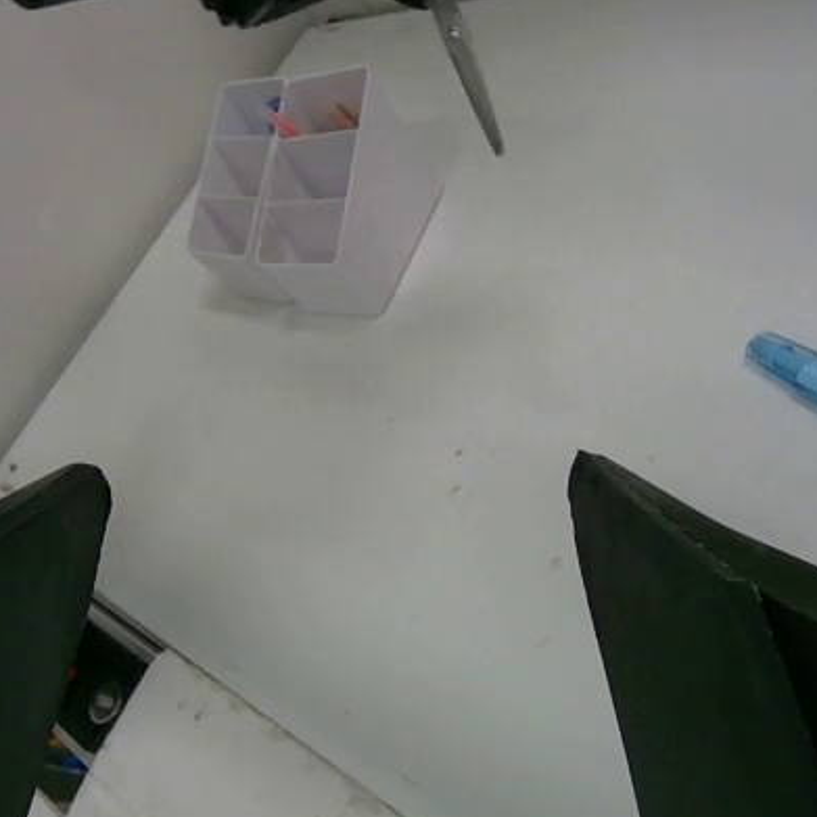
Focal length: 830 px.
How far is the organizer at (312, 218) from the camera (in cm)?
67.1
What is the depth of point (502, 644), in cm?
46.5
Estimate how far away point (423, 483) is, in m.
0.558
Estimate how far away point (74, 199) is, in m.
0.911
